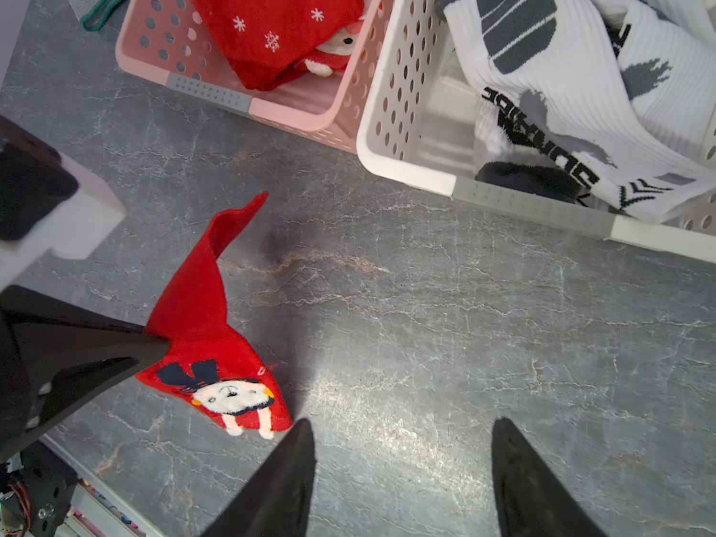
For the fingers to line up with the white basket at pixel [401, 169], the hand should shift 0.1 cm left.
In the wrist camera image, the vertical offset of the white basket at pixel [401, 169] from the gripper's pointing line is 4.7 cm up.
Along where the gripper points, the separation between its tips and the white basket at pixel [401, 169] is 12.5 cm.
